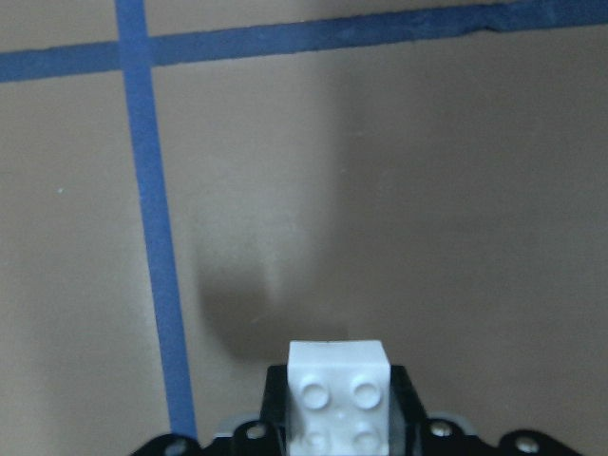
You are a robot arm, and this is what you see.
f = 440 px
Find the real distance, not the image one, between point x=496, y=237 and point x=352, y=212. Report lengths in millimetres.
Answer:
57
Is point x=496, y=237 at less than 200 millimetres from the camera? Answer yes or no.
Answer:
yes
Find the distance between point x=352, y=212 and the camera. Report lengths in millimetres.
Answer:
172
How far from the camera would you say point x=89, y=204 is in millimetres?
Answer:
175
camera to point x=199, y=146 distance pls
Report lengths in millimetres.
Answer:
171
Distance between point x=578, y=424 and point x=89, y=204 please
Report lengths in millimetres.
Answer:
219
